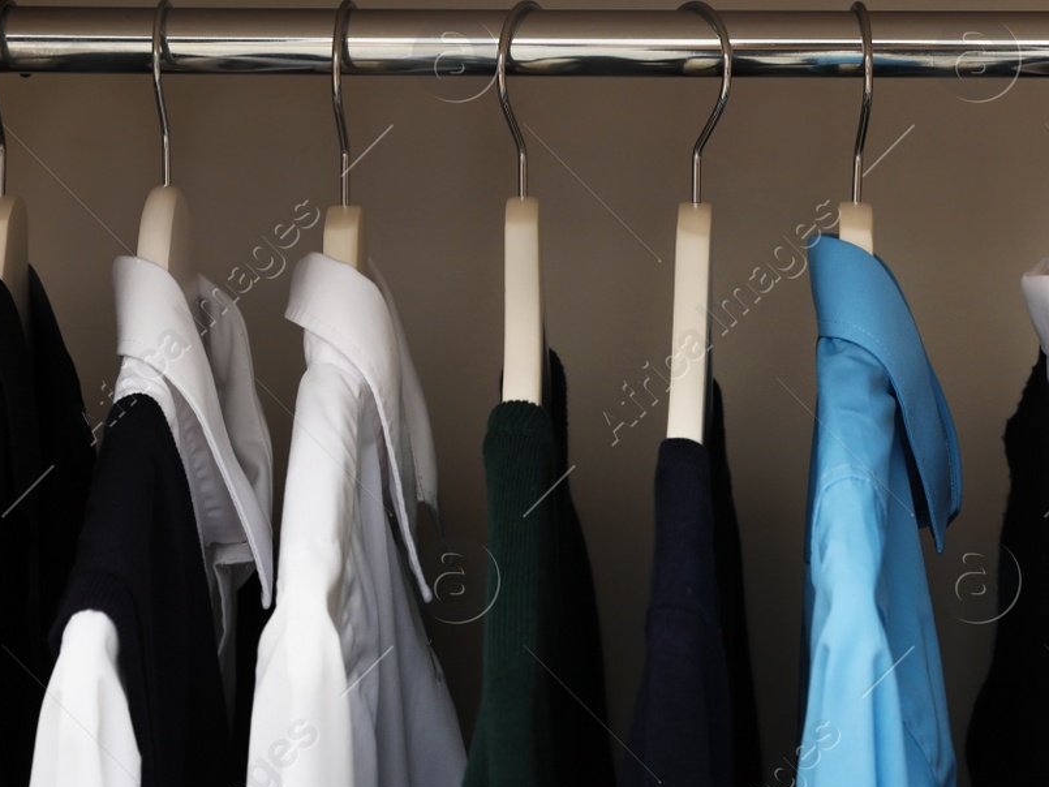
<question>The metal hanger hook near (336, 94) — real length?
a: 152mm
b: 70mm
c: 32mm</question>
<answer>b: 70mm</answer>
